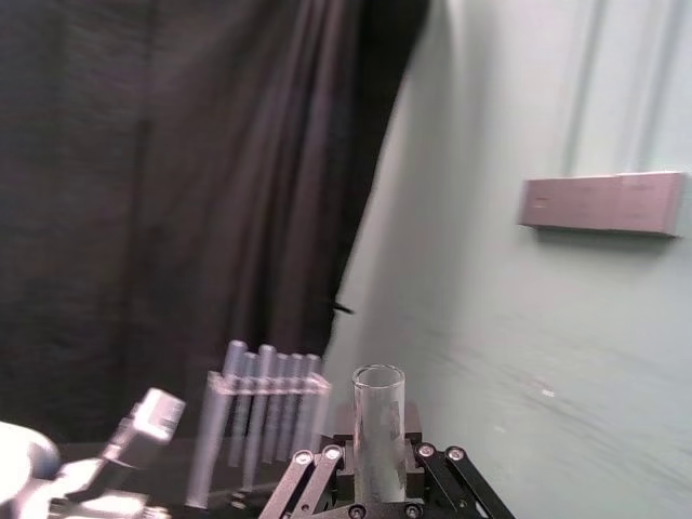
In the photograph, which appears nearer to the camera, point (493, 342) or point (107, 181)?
point (493, 342)

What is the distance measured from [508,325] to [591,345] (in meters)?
0.156

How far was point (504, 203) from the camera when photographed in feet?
2.716

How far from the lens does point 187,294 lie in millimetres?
1088

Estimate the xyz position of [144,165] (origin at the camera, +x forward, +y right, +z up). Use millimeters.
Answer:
(1048, -510, 249)

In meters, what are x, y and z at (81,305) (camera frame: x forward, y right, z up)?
(1.058, -0.672, -0.098)

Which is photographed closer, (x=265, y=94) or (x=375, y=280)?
(x=265, y=94)

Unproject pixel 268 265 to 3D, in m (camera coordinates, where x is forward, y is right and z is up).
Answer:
(1.038, -0.198, 0.002)

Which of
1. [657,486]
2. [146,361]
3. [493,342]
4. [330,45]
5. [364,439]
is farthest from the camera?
[146,361]

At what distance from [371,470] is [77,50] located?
1.200 metres

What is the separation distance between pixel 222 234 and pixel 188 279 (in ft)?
0.522

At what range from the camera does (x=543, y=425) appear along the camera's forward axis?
71.3 cm

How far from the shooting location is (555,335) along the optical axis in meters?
0.711

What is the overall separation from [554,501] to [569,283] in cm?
35.5

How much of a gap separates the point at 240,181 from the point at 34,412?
0.777m

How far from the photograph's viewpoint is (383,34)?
3.627 feet

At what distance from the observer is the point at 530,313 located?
0.755 metres

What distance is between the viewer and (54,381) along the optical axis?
1.060 meters

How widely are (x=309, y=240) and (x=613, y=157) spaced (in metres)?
0.662

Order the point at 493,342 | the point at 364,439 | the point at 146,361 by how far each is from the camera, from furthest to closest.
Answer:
the point at 146,361, the point at 493,342, the point at 364,439

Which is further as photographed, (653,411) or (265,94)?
(265,94)

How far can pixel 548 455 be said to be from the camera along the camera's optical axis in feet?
2.293

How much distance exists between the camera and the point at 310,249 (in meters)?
1.070
